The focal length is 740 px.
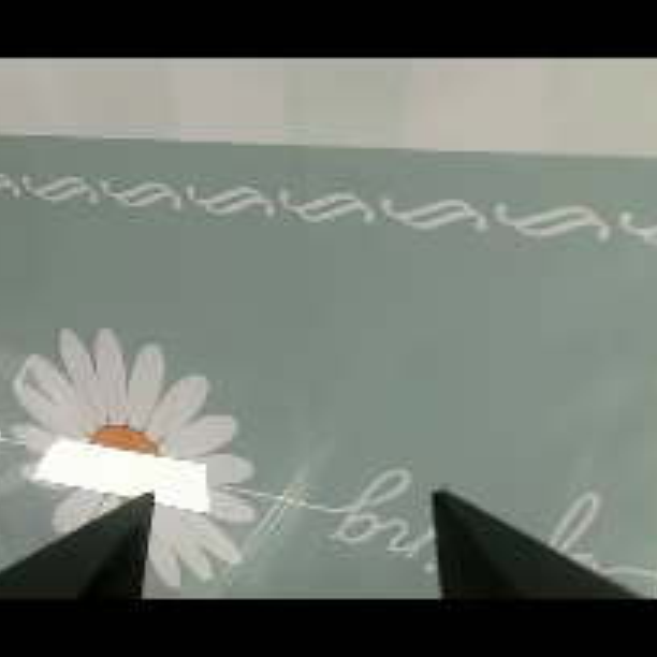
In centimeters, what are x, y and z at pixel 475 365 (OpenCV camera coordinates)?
(5.1, 1.3, 26.0)

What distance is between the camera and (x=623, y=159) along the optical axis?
223 millimetres

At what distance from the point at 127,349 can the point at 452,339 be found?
13.6cm

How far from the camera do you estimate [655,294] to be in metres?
0.23

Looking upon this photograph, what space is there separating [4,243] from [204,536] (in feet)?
0.51

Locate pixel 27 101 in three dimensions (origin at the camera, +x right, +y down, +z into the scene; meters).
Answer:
(-0.114, -0.086, 0.280)

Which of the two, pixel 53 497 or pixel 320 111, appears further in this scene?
pixel 53 497

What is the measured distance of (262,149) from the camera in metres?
0.26

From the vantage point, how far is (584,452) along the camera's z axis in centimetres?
25.8

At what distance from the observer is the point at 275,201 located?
263 mm

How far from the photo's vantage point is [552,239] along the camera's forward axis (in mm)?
238

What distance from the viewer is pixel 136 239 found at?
286 millimetres

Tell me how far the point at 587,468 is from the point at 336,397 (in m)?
0.09

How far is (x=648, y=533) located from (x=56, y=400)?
249mm

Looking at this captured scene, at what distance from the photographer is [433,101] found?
0.23 m

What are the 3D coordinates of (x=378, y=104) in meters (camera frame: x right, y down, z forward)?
(0.016, -0.071, 0.241)

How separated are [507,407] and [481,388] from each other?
0.01 m

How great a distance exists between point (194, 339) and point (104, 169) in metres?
0.07

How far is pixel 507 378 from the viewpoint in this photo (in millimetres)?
258

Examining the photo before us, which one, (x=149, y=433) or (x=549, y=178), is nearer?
(x=549, y=178)
